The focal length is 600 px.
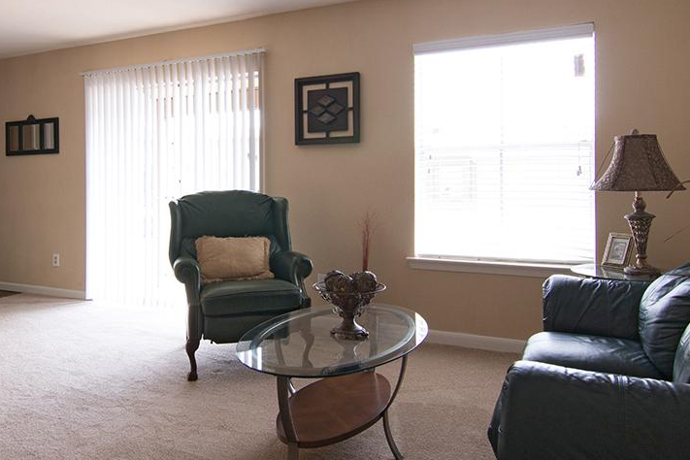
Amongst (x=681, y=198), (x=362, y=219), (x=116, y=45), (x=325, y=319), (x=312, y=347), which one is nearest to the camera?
(x=312, y=347)

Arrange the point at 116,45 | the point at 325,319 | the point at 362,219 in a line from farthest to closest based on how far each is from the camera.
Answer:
the point at 116,45 → the point at 362,219 → the point at 325,319

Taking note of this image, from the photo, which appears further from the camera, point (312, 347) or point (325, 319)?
point (325, 319)

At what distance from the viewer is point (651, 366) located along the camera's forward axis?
8.00ft

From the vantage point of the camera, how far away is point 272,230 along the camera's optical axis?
429 cm

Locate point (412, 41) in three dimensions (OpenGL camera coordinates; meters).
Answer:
(0.47, 1.36, -4.35)

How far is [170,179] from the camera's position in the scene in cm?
520

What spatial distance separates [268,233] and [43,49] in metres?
3.43

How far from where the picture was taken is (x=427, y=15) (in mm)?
4299

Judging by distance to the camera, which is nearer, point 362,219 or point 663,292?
point 663,292

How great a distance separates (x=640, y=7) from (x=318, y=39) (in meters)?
2.13

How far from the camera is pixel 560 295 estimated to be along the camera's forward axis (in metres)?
3.02

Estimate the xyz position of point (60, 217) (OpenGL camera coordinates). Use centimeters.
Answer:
(-287, 12, -573)

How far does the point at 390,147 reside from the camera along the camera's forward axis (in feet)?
14.6

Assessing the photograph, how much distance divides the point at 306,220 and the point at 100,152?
2274 mm

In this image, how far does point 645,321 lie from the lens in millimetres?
2641

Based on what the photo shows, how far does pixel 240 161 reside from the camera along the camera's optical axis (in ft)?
16.0

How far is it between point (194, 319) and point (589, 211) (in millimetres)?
2566

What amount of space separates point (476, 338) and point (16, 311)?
389 cm

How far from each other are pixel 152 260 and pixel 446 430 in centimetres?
334

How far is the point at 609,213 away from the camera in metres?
3.97

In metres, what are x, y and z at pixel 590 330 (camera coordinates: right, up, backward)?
(1.08, -0.44, -2.93)

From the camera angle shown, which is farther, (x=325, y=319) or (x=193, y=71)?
(x=193, y=71)
